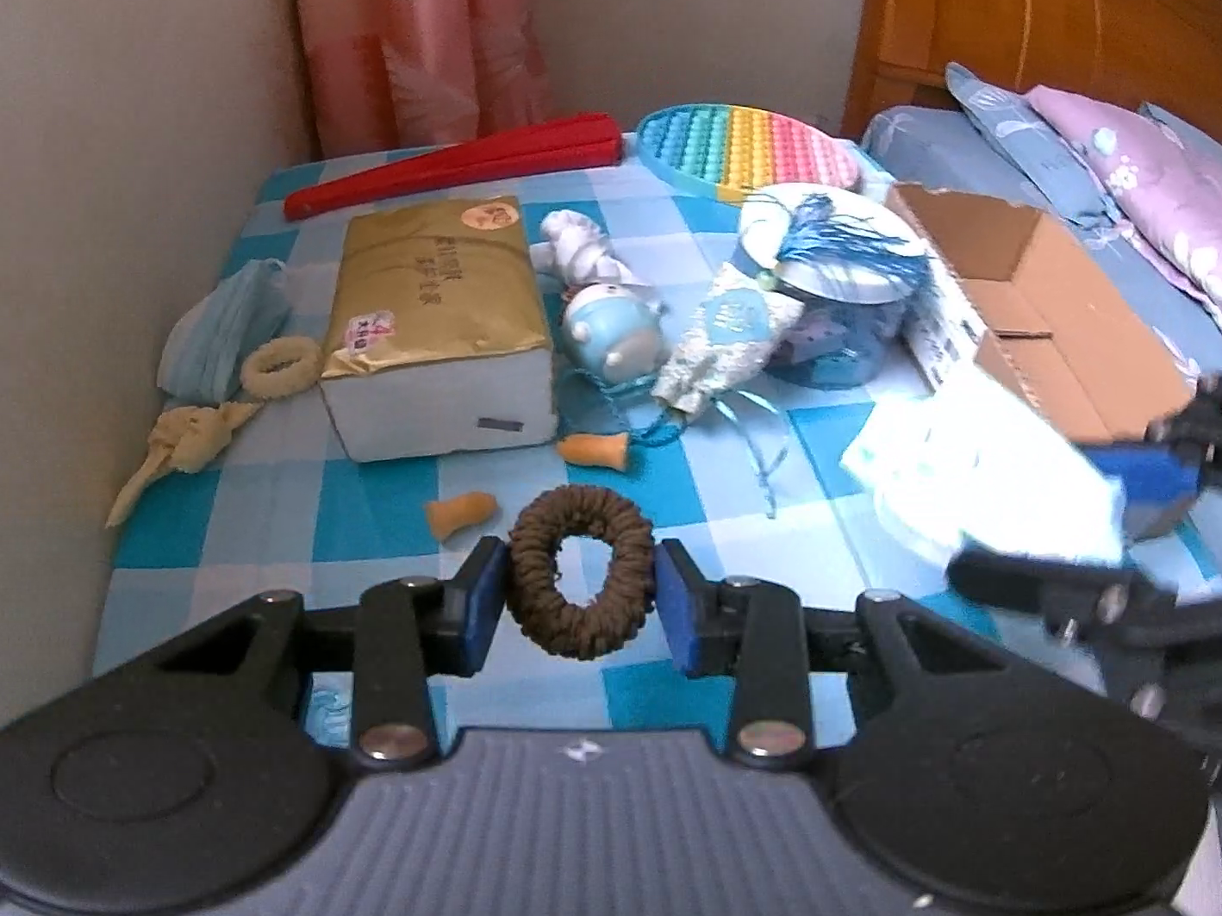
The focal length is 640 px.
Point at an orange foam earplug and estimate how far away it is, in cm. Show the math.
Position in the image: (448, 515)
Edges: (429, 525), (491, 494)
Apparent span = sqrt((491 - 429)^2 + (525 - 494)^2) = 69 px
Real span ≈ 2.9 cm
Distance from the camera = focal length * real span / apparent span = 640 * 2.9 / 69 = 26.9 cm
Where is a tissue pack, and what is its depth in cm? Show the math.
Position in the image: (439, 340)
Edges: (325, 338), (545, 316)
Apparent span = sqrt((545 - 325)^2 + (338 - 316)^2) = 221 px
Real span ≈ 9.5 cm
Distance from the camera = focal length * real span / apparent span = 640 * 9.5 / 221 = 27.5 cm
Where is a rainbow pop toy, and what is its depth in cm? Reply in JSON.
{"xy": [726, 153], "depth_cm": 51.1}
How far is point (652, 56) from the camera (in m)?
1.134
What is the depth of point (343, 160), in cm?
52.0
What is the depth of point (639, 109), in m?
1.210
